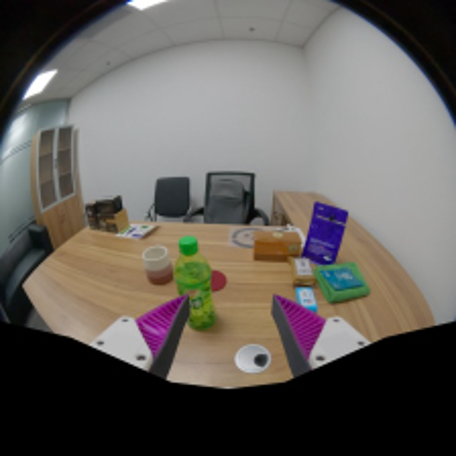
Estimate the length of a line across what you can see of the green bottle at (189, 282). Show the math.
Actual span: about 5.9 cm
Edges: (176, 284), (211, 281)
Span in pixels = sqrt((211 - 176)^2 + (284 - 281)^2) = 35 px
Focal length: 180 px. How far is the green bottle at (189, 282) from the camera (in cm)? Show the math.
Distance from the camera = focal length * actual span / span in pixels = 180 * 5.9 / 35 = 30.3 cm
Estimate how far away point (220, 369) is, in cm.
23.9
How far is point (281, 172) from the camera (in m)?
1.711
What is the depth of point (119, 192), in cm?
184.4
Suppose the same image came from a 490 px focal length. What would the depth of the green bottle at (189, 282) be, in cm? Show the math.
Distance from the camera = focal length * actual span / span in pixels = 490 * 5.9 / 35 = 82.6 cm
